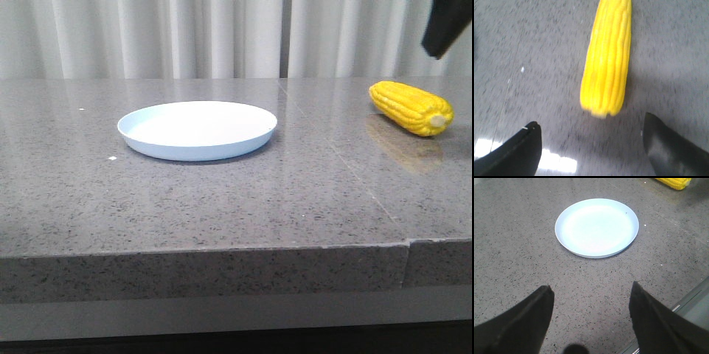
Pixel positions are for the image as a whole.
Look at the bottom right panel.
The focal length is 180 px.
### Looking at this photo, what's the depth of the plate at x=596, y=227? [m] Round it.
About 0.41 m.

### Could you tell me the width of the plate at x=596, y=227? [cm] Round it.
About 18 cm.

